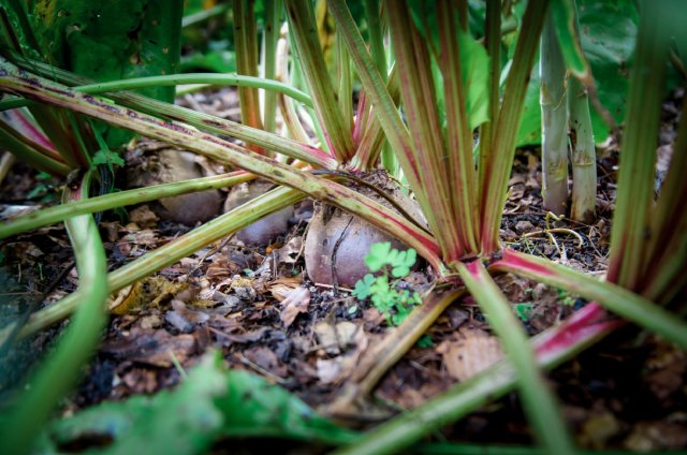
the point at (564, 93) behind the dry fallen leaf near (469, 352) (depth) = 9.4 centimeters
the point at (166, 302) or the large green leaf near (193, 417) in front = the large green leaf near (193, 417)
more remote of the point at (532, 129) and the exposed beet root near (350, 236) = the point at (532, 129)
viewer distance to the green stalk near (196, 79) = 42.0 centimeters
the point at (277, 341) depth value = 36.8 centimeters
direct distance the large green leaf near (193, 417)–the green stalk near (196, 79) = 25.5 centimeters
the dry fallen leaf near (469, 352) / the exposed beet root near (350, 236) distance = 12.8 centimeters
